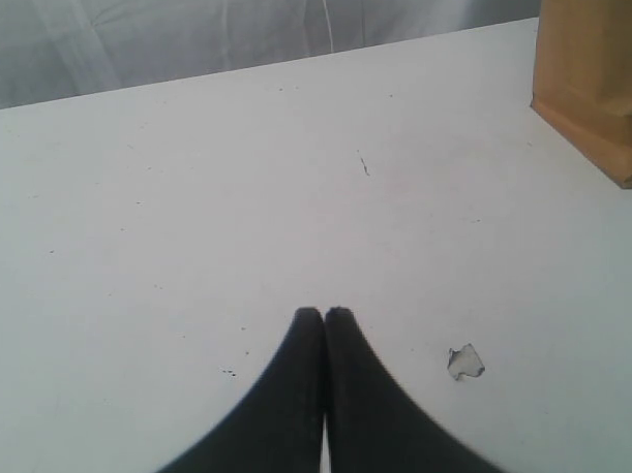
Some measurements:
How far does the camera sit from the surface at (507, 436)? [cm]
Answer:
26.5cm
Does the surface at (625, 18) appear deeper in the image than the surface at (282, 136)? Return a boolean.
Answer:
false
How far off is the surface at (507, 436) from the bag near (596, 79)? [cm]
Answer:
26.3cm
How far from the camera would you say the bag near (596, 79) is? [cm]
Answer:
37.0cm
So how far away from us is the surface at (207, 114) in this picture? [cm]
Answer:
56.6cm
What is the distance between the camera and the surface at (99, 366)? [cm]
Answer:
32.6cm
